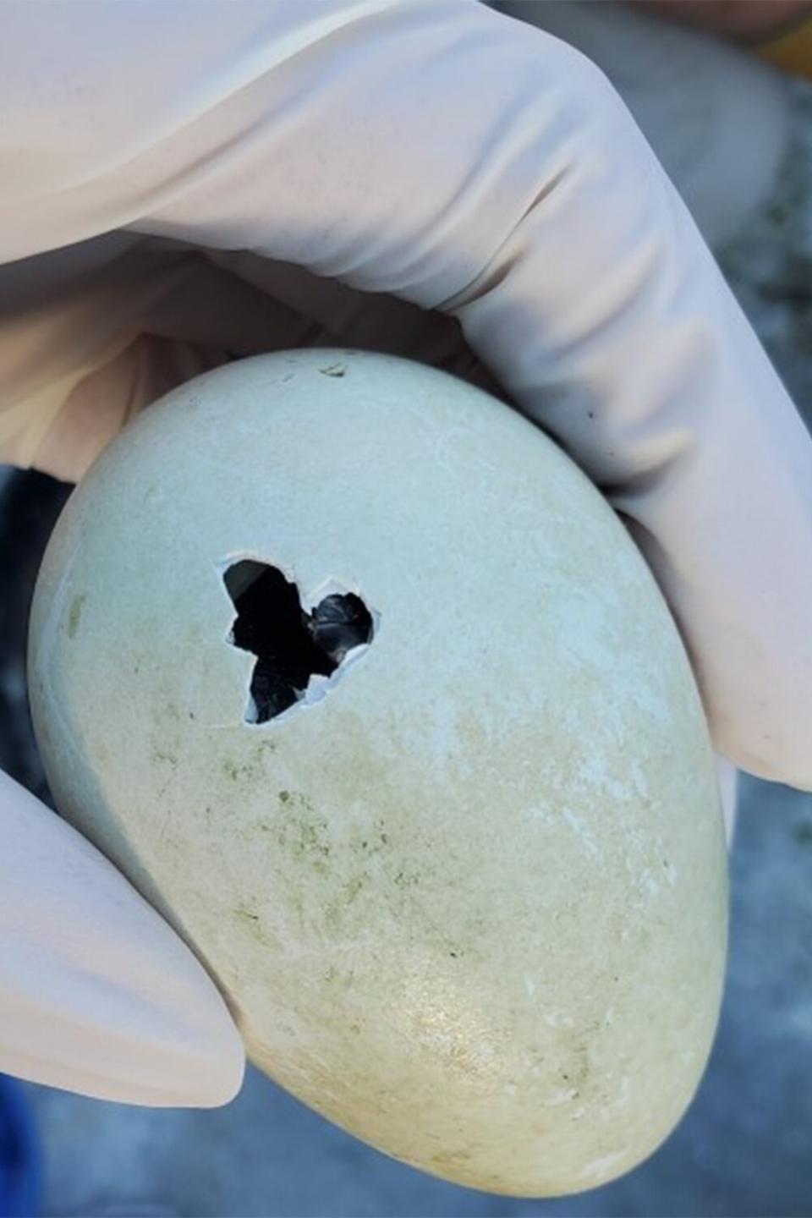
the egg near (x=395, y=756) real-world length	71 millimetres
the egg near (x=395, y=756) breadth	46 millimetres
